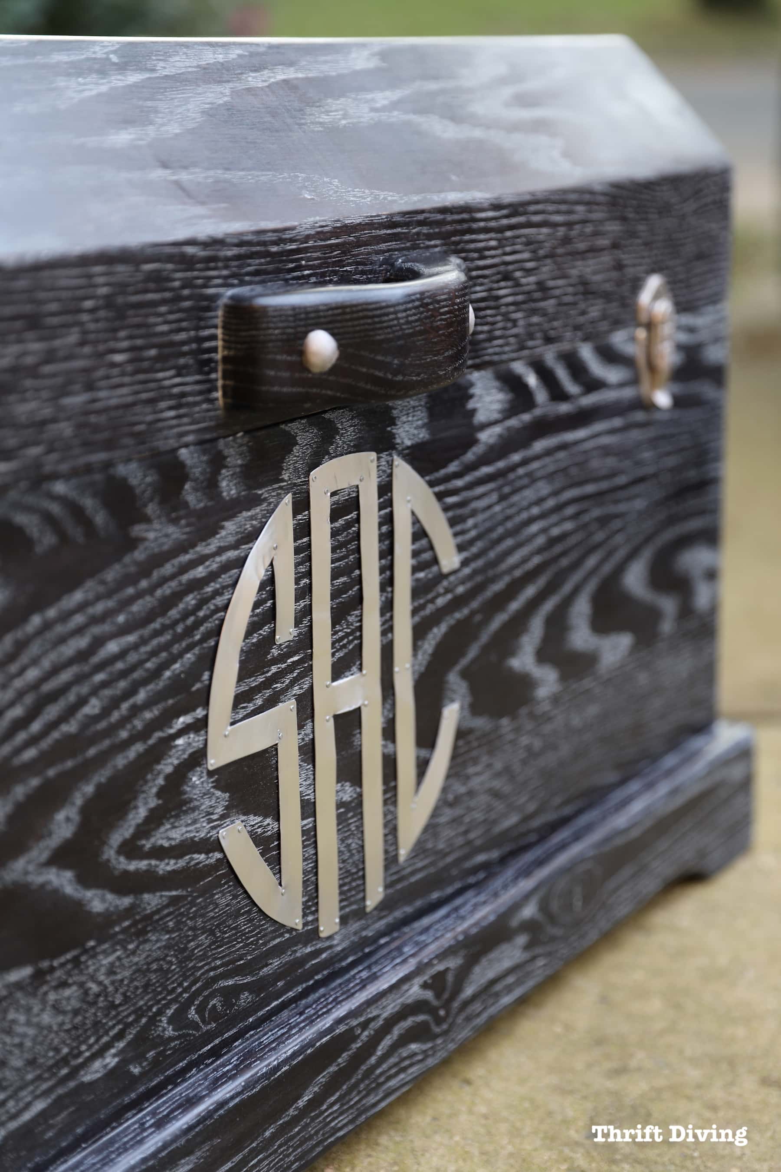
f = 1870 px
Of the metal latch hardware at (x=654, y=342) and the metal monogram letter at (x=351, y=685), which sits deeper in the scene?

metal latch hardware

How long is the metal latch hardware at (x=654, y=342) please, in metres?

0.082

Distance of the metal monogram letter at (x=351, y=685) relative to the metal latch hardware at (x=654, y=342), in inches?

12.9

